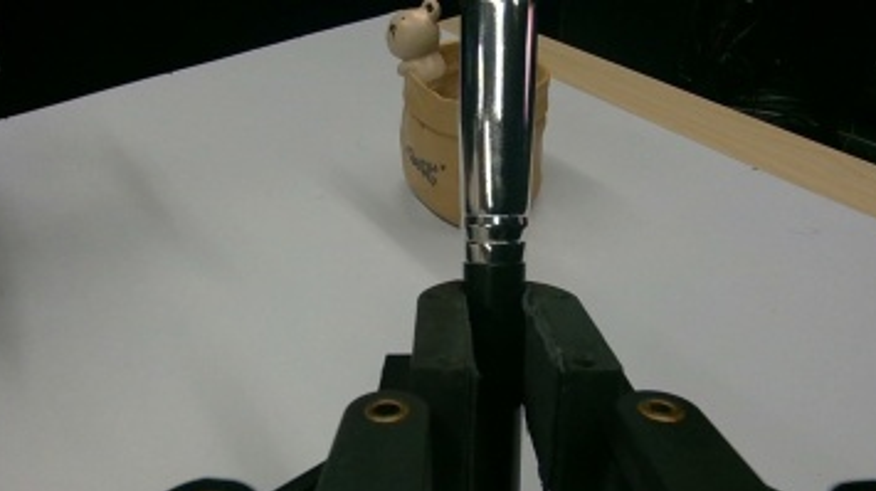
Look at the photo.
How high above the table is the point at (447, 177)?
3.3 cm

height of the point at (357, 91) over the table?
0.0 cm

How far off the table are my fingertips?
10.3 cm

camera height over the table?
18.7 cm

